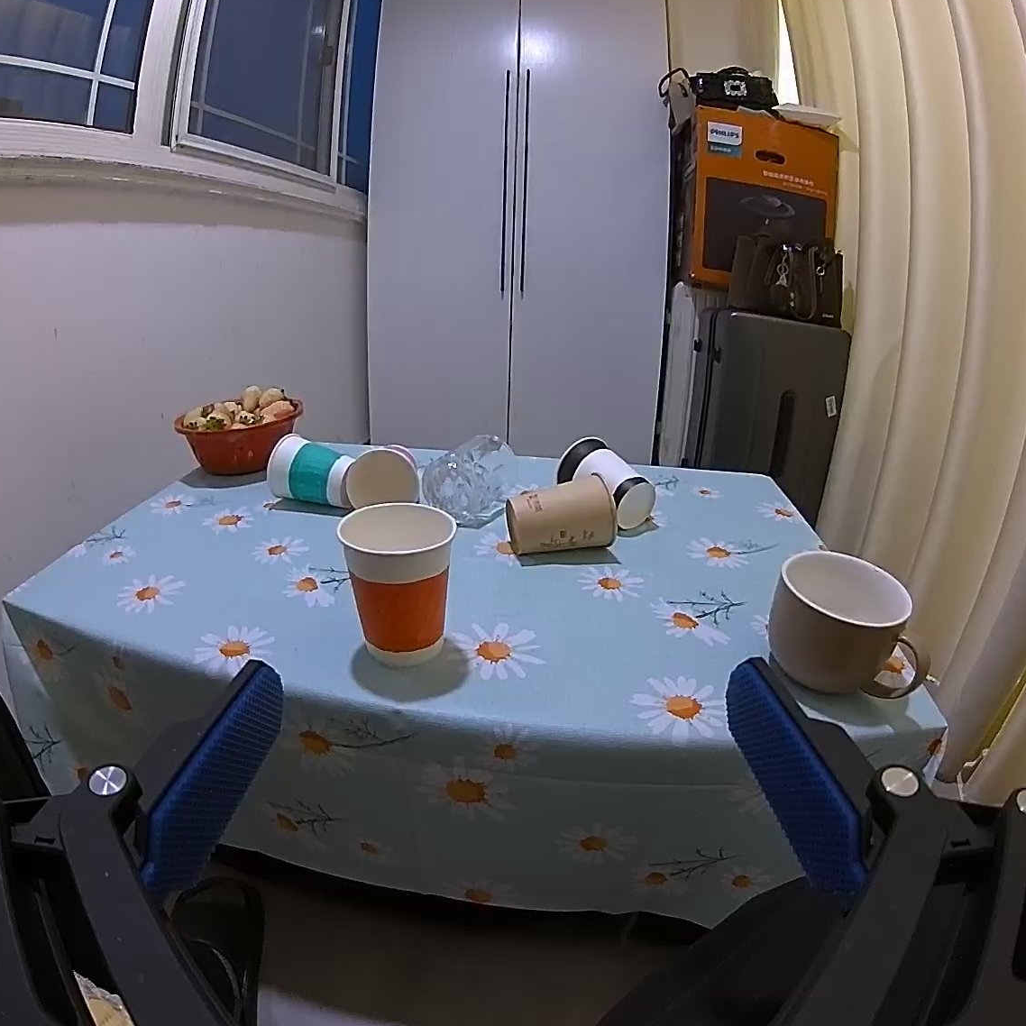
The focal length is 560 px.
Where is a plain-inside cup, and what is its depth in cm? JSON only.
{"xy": [409, 600], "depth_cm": 33.0}
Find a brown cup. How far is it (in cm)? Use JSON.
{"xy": [570, 515], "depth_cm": 48.1}
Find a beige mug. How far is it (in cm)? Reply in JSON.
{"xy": [840, 645], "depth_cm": 29.0}
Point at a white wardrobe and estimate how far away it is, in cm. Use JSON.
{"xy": [519, 132], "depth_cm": 149.5}
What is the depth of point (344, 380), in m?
1.79
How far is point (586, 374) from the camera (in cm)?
179.0
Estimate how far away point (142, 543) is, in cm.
49.3
